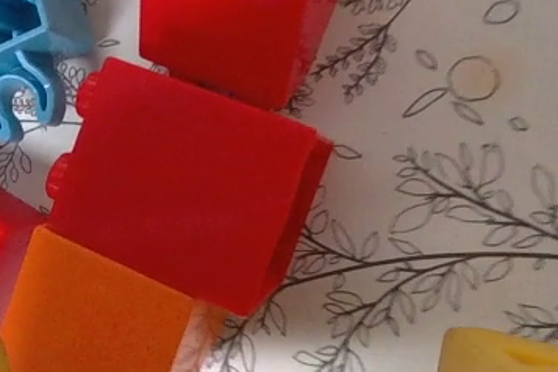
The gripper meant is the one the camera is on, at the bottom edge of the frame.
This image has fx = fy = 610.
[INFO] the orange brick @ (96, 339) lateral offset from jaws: 0.02 meters left.
